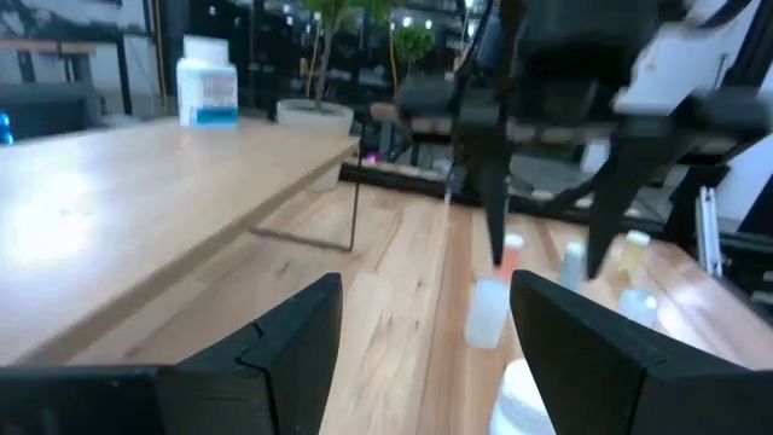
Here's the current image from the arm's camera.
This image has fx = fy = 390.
### Facing the same way as the lens, would the small white bottle at (208,83) be off to your right or left?
left

### Suppose the cap at (205,48) gets nudged to the right in the picture; would it end up more centred?
yes

